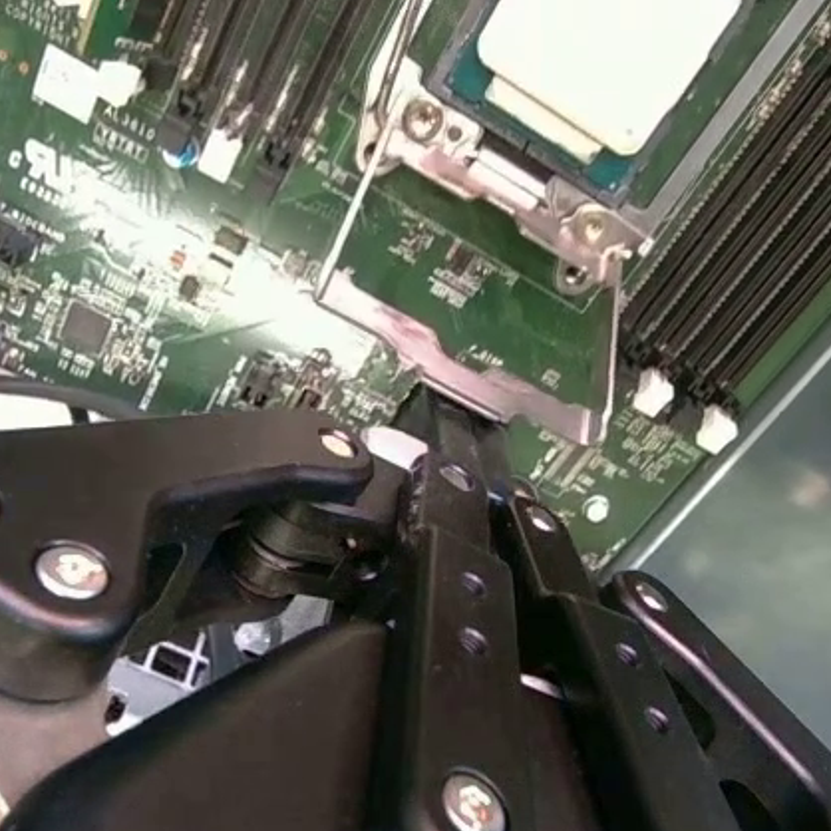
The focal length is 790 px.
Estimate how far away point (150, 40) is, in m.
0.157
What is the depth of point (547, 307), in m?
0.198
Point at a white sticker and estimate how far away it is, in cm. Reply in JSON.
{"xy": [64, 78], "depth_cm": 17.2}
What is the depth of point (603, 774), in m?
0.080
